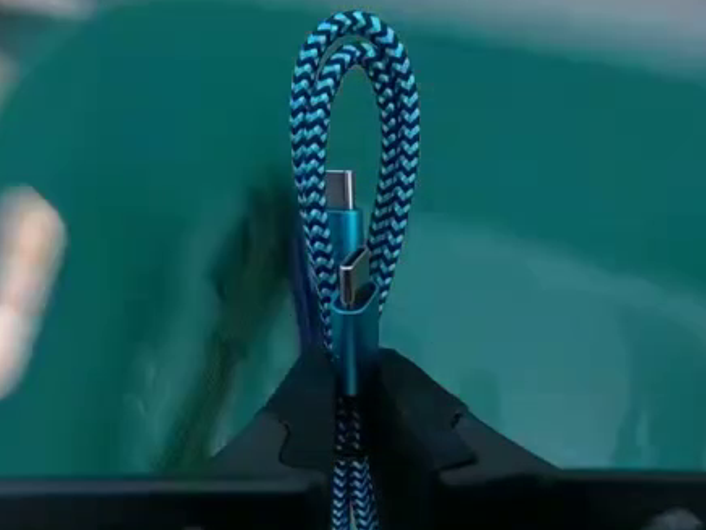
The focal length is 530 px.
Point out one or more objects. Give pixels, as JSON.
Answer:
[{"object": "blue cable", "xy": [352, 190]}]

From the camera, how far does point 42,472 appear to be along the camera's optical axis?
0.221 meters

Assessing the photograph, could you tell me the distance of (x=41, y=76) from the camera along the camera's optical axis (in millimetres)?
252

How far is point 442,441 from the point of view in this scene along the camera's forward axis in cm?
6.8

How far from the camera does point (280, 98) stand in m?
0.243

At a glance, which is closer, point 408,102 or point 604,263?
point 408,102

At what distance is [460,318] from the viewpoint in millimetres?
227

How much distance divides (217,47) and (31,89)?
0.325 ft

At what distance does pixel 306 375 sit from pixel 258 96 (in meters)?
0.187

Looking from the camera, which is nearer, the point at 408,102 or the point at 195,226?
the point at 408,102

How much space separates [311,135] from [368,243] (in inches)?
0.80

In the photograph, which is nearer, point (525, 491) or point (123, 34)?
point (525, 491)

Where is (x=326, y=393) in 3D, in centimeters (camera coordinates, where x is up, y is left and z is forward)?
(-2.0, 0.4, 8.1)

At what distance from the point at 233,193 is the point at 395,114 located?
0.537 feet

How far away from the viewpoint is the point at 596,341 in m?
0.221

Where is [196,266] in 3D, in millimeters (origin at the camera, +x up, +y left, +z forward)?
(-1, 71, 231)

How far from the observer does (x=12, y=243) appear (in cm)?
24.0

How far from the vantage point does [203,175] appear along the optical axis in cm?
24.0
